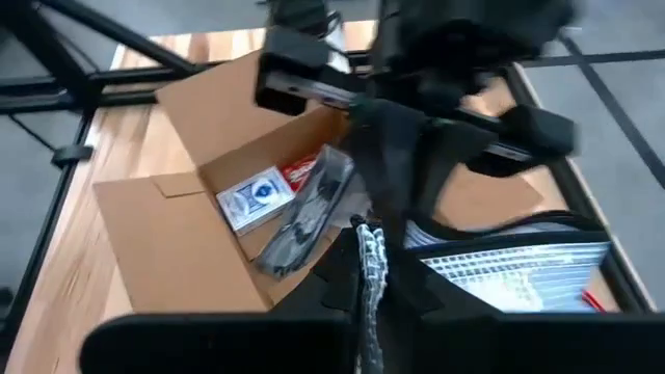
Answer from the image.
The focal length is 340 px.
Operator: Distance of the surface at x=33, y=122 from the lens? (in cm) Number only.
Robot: 57.3
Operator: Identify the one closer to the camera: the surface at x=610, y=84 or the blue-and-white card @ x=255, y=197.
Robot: blue-and-white card @ x=255, y=197
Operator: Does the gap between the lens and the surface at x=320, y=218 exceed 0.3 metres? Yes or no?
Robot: Yes
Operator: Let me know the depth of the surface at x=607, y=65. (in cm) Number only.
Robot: 173.2
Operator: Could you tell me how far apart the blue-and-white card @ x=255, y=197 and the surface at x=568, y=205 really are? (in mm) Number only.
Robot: 434
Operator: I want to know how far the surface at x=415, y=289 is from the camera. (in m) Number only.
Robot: 0.067
